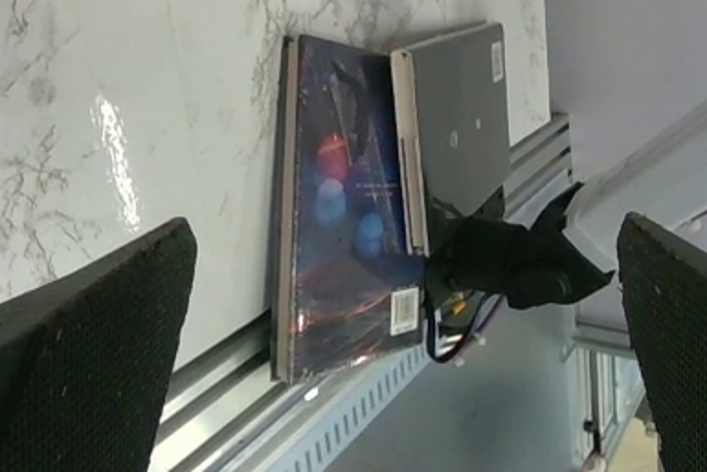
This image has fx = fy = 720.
Need to know how long the dark book @ (347, 307) is before moving on. Report lengths in mm.
Answer:
214
Find the distance between the dark book @ (347, 307) and the camera. Report lengths in mm.
Answer:
482
